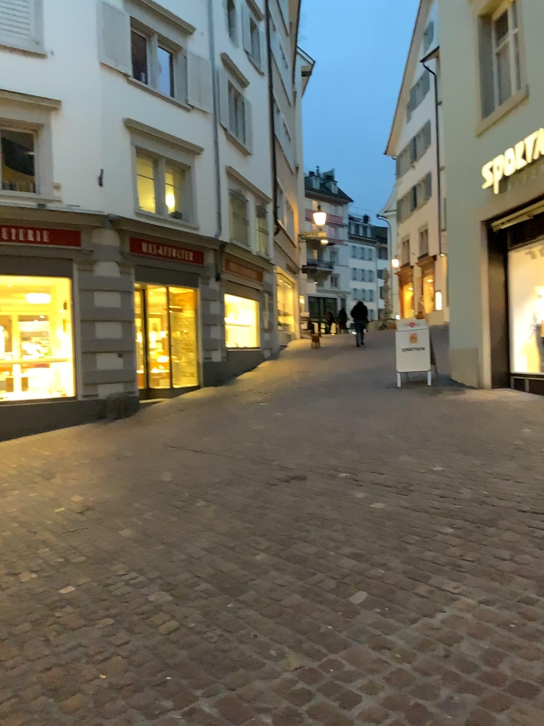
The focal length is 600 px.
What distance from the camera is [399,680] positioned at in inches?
81.7

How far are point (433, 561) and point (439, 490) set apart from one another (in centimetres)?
114

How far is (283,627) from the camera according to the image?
8.39 ft

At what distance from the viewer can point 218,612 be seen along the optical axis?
2.77m

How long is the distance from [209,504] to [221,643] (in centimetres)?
202

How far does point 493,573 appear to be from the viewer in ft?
9.12

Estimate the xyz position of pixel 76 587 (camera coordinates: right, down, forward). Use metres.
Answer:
(-1.06, 1.27, 3.29)

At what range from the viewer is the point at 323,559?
10.5 ft

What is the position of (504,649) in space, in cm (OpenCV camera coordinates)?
(85, 107, 218)

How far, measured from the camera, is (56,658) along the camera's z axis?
258 cm

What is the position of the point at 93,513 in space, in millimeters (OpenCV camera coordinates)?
(-1387, 1237, 4707)

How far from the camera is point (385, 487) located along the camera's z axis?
4273 mm

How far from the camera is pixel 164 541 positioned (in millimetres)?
3828

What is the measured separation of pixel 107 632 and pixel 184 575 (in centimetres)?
58

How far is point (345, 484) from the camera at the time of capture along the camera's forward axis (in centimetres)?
447
